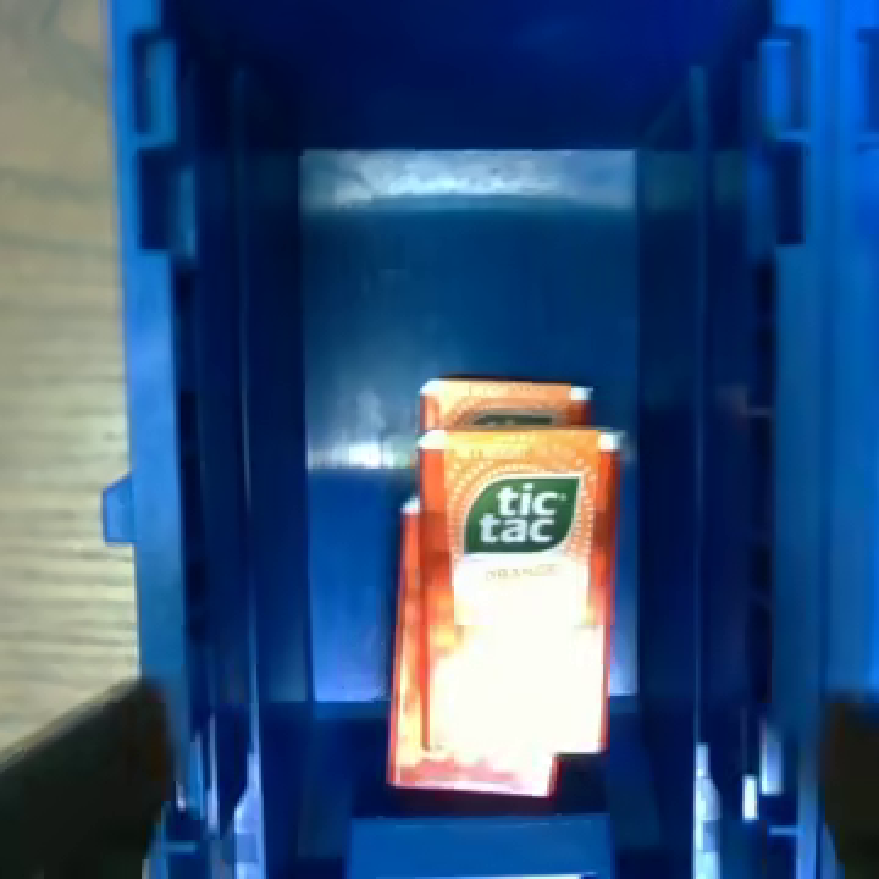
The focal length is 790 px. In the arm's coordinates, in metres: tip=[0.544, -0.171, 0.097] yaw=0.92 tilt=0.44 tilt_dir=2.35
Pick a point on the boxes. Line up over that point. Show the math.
Boxes: pixel (494, 748)
Going straight down, the gripper lands at: (465, 618)
Gap right in the picture ~ 0.007 m
Gap up in the picture ~ -0.027 m
Picture right, in the arm's axes = (cos(yaw), sin(yaw)) = (cos(0.92), sin(0.92)) = (0.606, 0.796)
Picture up, in the arm's axes = (-sin(yaw), cos(yaw)) = (-0.796, 0.606)
Move = gap right * picture right + gap up * picture up = 0.007 * (0.606, 0.796) + (-0.027) * (-0.796, 0.606) = (0.026, -0.011) m
Goal = tip + move = (0.544, -0.171) + (0.026, -0.011) = (0.570, -0.182) m
Distance to move = sqrt(0.026**2 + (-0.011)**2) = 0.028 m
Lined up before moving (within 0.02 m)? 0.028 >= 0.02, so no
